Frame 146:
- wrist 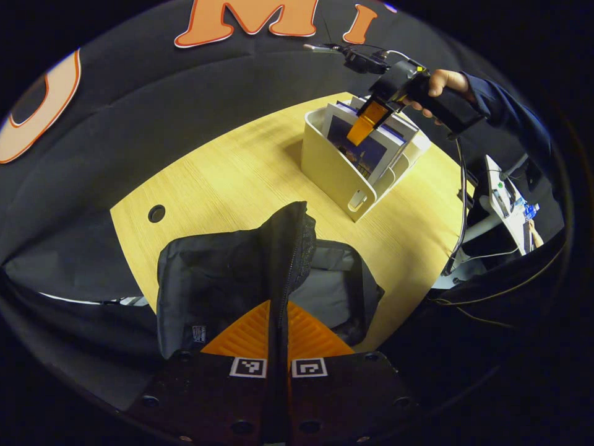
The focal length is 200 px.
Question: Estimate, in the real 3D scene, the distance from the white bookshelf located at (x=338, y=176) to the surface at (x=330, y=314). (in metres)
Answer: Approximately 0.34 meters

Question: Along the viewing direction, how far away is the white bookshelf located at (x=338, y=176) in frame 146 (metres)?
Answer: Approximately 0.42 meters

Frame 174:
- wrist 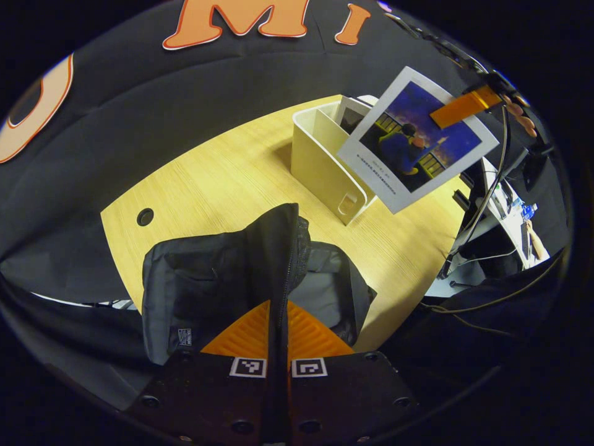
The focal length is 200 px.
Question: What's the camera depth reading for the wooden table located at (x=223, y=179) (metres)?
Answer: Approximately 0.49 meters

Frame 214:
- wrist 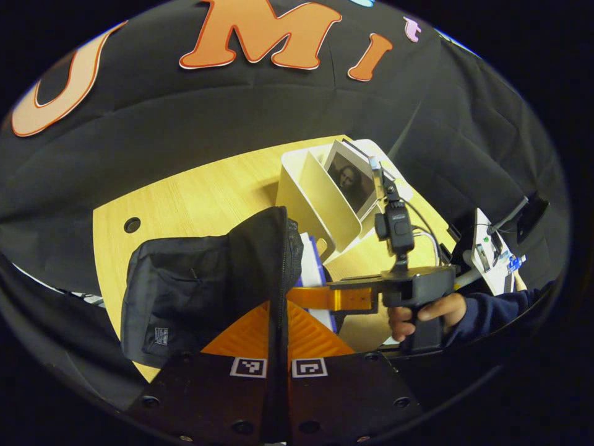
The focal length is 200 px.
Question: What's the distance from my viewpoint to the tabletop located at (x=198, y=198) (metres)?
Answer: Approximately 0.52 meters

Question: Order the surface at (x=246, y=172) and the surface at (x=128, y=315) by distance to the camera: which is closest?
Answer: The surface at (x=128, y=315)

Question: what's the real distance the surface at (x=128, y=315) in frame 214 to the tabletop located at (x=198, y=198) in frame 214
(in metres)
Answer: Approximately 0.40 meters

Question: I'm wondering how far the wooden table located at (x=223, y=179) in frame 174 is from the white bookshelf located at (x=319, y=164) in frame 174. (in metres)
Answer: Approximately 0.26 meters

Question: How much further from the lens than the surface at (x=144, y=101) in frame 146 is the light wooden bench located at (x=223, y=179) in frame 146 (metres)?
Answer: Approximately 0.26 meters

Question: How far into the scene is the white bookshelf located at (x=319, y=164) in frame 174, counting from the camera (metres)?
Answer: Approximately 0.40 meters

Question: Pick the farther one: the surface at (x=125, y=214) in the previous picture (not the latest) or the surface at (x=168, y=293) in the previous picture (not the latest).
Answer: The surface at (x=125, y=214) in the previous picture (not the latest)

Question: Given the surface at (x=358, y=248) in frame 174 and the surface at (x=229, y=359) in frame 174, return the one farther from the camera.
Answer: The surface at (x=358, y=248) in frame 174

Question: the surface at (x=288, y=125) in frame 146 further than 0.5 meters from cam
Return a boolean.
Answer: True

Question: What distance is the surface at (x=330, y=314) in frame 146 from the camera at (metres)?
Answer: Approximately 0.37 meters

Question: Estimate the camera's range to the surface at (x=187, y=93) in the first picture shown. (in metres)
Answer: Approximately 0.31 meters

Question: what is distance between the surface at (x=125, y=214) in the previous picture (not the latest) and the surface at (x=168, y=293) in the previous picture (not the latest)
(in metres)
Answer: Approximately 0.34 meters

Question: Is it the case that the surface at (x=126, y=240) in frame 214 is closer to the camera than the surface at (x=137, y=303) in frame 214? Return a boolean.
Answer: False

